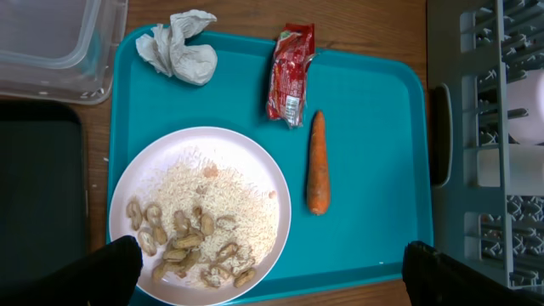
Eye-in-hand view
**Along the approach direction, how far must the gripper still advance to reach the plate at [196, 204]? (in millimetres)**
approximately 171 millimetres

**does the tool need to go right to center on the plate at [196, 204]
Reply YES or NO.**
NO

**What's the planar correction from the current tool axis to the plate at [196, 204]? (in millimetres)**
left by 81 millimetres; down by 107 millimetres

